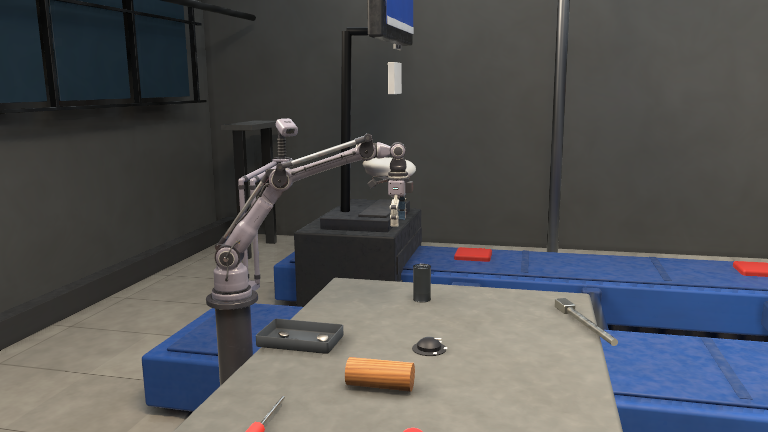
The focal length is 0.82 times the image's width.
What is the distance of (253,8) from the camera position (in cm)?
644.0

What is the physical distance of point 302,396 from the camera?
150.8 centimetres

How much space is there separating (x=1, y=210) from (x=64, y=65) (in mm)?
1061

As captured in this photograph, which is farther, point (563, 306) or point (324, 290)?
point (324, 290)

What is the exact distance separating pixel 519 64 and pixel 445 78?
0.709 m

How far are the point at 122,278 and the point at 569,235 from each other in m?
4.058

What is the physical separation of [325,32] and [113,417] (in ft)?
14.237

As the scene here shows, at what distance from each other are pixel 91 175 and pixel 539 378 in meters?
4.429

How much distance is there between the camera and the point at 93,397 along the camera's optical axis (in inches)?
130.22

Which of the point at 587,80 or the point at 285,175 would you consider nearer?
the point at 285,175

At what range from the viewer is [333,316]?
6.657 ft

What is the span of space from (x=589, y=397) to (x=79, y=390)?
2.884m

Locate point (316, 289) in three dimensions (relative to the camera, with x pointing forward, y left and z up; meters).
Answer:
(4.305, 0.459, -0.500)

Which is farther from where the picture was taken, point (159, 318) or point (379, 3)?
point (159, 318)

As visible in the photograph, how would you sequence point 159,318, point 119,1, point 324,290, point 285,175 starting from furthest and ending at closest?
point 119,1, point 159,318, point 324,290, point 285,175

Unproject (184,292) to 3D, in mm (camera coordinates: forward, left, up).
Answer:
(4986, 1573, -603)

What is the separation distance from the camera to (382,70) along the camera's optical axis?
626.0 centimetres

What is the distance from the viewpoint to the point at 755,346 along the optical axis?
119.63 inches

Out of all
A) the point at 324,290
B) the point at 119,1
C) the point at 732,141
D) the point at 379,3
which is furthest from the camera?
the point at 732,141

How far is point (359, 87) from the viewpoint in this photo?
6347 mm

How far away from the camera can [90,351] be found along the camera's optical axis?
12.748ft

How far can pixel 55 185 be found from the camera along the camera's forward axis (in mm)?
4642

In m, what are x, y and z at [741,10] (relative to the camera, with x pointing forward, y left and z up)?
(5.437, -3.073, 1.766)
